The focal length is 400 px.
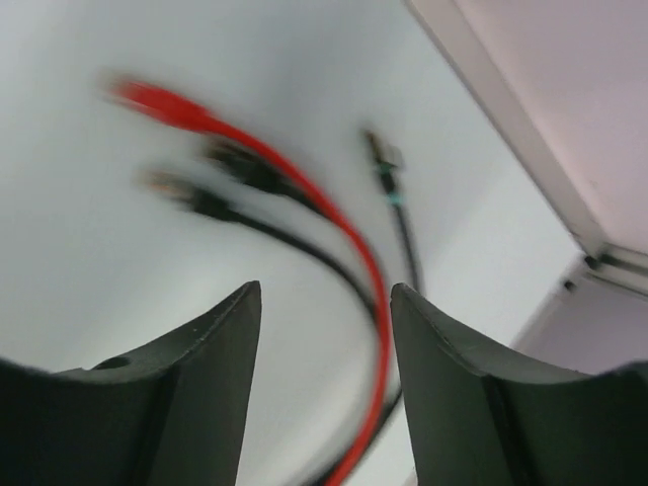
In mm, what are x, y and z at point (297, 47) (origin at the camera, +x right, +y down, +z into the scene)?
(-15, -98, 193)

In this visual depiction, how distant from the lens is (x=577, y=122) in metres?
0.242

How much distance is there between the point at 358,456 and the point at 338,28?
272mm

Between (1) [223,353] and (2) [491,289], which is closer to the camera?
(1) [223,353]

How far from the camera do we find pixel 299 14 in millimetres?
190

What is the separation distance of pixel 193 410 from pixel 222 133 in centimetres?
13.9

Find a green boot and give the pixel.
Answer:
(395, 192)

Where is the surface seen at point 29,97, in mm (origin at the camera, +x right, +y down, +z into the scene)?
(-120, -59, 157)

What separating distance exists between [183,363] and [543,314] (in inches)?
13.79

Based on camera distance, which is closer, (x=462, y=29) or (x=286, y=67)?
(x=286, y=67)

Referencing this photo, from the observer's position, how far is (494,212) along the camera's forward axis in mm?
285

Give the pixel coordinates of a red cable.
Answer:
[304, 183]

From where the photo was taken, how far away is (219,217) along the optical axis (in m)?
0.195

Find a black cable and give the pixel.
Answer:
[258,222]

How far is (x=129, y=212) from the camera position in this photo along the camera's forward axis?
18.2cm

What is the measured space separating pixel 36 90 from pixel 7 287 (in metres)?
0.085

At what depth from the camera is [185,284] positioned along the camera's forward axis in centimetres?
20.1

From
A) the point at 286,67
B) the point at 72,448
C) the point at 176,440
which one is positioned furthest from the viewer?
the point at 286,67

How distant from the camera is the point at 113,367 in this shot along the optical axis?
72mm

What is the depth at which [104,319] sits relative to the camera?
0.623 feet
